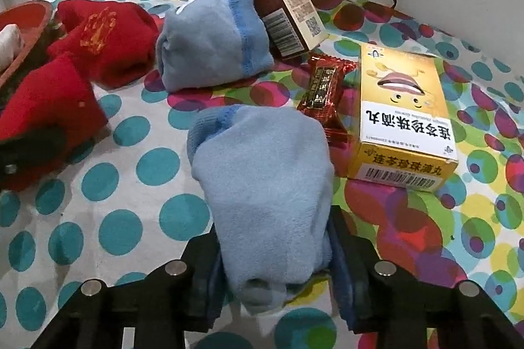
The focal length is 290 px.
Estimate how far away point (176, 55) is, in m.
0.148
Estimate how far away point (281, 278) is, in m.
0.083
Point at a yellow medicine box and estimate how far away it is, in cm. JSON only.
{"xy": [404, 140], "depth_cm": 12.1}
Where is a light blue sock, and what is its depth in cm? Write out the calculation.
Position in the image: (260, 163)
Edge pixels: (213, 217), (332, 177)
Size in the image = √((332 - 213)² + (217 - 177)²) = 126 px
Actual size ≈ 4.5 cm
Distance = focal length · actual size / size in the image = 290 · 4.5 / 126 = 10.4 cm
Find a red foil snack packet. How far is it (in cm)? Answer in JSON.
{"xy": [320, 100], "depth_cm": 15.1}
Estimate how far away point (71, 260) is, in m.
0.105
